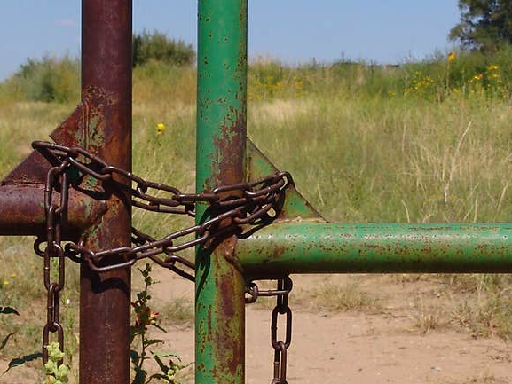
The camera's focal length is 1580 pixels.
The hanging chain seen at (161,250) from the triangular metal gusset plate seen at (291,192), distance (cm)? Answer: The distance is about 15 centimeters.
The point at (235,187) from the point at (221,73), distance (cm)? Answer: The distance is about 12 centimeters.
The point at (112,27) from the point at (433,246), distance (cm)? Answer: The distance is about 39 centimeters.
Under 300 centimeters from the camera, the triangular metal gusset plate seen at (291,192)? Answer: yes
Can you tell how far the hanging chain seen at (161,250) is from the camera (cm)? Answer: 161 centimeters or so.
